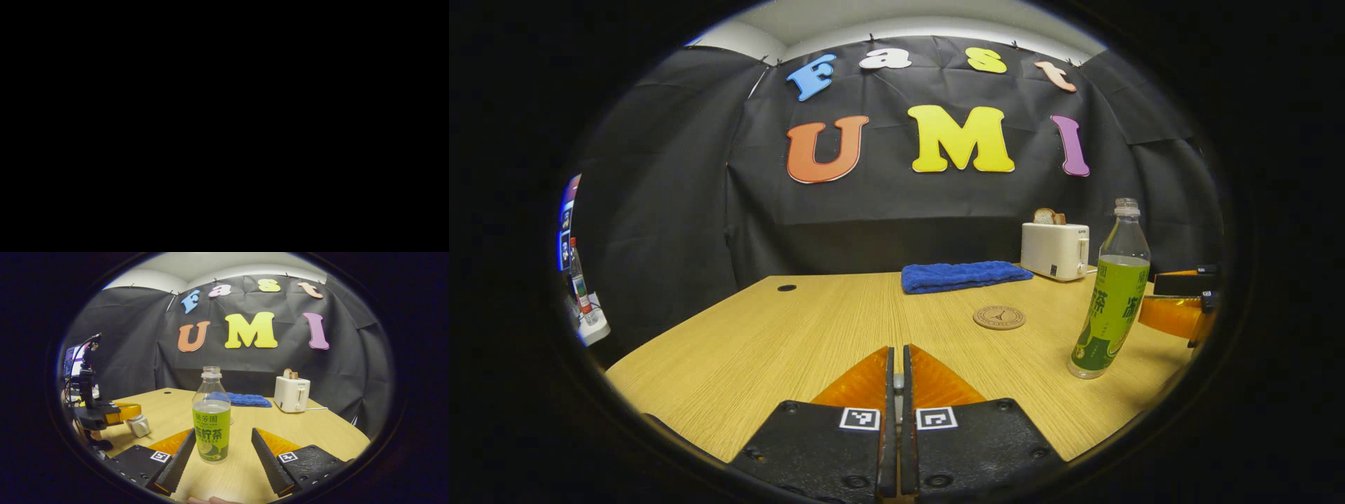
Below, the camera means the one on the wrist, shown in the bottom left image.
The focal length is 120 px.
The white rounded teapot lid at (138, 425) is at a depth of 201 mm.
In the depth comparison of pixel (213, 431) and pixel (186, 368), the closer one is pixel (213, 431).
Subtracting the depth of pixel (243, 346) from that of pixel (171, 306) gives 368 mm.
